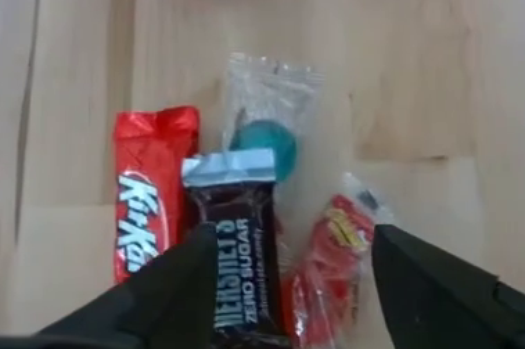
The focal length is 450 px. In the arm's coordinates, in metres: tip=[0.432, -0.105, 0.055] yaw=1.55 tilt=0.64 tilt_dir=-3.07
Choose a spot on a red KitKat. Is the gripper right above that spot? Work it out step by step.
Red KitKat: pixel (146, 193)
Where the gripper would land: (295, 258)
Error right in the picture ≈ -0.051 m
Error up in the picture ≈ 0.022 m
Picture right, in the arm's axes = (cos(yaw), sin(yaw)) = (cos(1.55), sin(1.55)) = (0.021, 1.000)
Picture up, in the arm's axes = (-sin(yaw), cos(yaw)) = (-1.000, 0.021)
Move = error right × picture right + error up × picture up = -0.051 × (0.021, 1.000) + 0.022 × (-1.000, 0.021) = (-0.023, -0.051) m
Target = tip + move = (0.432, -0.105) + (-0.023, -0.051) = (0.409, -0.156) m
Distance to move = √((-0.023)² + (-0.051)²) = 0.056 m
Lined up (within 0.02 m)? 0.056 ≥ 0.02, so no
